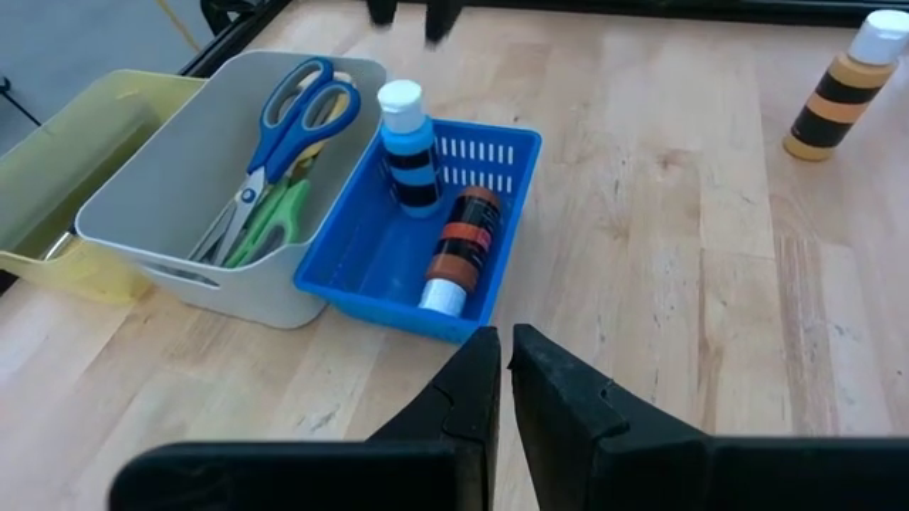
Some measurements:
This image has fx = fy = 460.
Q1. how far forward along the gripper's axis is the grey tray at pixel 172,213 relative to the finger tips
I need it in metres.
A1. 0.218 metres.

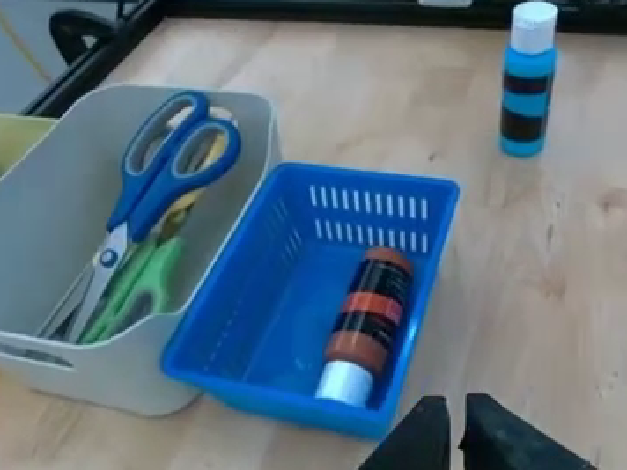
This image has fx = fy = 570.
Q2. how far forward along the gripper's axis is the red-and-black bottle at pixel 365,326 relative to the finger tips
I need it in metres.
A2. 0.179 metres.

